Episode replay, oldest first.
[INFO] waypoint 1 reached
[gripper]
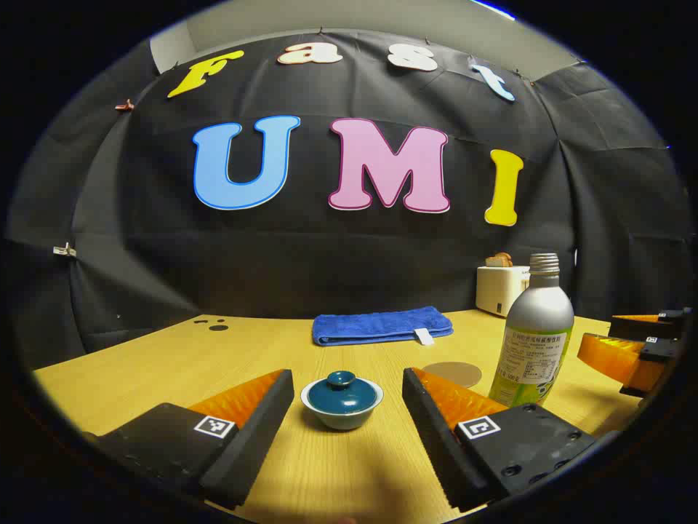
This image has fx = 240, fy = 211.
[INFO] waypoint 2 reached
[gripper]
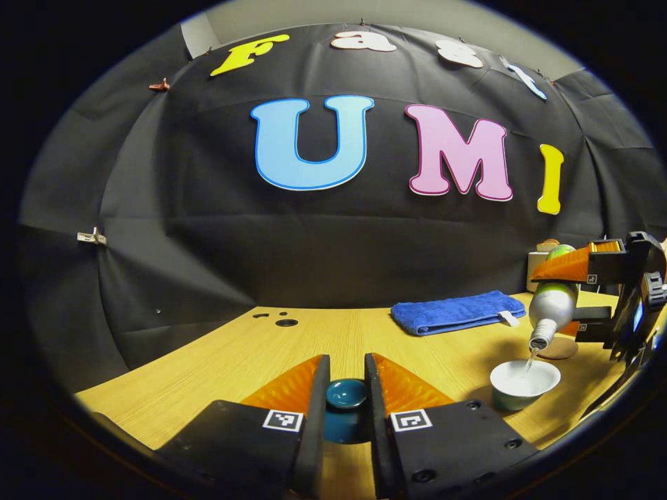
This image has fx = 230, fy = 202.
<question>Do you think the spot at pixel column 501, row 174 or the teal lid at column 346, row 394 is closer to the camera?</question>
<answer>The teal lid at column 346, row 394</answer>
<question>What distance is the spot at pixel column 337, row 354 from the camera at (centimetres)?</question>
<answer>32.5 centimeters</answer>
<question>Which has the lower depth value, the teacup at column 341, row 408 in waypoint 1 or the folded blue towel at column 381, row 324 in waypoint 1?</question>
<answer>The teacup</answer>
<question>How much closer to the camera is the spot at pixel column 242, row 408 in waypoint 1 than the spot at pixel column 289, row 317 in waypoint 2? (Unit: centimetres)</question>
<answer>45.0 centimeters</answer>
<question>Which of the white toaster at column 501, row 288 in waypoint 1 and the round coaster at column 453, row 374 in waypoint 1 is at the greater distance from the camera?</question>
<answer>The white toaster</answer>
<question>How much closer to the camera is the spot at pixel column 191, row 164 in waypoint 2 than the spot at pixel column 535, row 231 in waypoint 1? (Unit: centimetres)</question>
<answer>15.3 centimeters</answer>
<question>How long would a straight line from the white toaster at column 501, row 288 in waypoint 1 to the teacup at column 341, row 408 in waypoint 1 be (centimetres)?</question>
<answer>59.5 centimeters</answer>
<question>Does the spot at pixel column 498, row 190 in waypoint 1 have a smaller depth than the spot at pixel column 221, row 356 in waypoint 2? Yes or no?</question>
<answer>No</answer>
